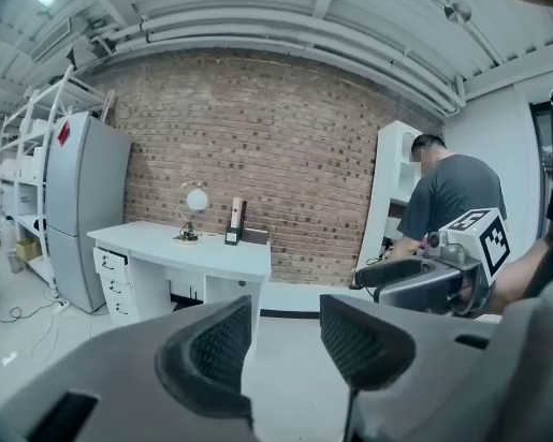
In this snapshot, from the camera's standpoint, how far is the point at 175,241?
3.140 ft

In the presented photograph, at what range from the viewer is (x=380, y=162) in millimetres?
1196

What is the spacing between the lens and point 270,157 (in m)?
1.26

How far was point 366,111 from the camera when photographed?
1.23 m

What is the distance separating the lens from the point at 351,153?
1.29 m

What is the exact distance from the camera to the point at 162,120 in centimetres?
115.1

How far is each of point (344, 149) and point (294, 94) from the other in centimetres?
65.0

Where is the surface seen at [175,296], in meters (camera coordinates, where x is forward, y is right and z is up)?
(1.338, -0.967, -0.722)

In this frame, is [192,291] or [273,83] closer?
[273,83]

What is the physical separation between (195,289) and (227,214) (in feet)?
2.51

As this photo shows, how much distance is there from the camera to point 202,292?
1.36 meters

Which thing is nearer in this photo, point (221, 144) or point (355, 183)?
point (221, 144)

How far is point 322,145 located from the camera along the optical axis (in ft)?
4.16

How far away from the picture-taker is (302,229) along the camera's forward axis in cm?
136.8

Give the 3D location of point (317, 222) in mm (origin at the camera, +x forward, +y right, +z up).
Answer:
(1366, 351, -14)

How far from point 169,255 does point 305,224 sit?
1.02 metres

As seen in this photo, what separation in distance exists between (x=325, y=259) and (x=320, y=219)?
0.38 metres

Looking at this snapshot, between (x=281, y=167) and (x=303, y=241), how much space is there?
655 mm

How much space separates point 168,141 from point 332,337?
5.457 feet

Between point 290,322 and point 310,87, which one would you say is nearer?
point 310,87

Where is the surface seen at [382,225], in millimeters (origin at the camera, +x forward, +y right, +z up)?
(1125, 831, -40)
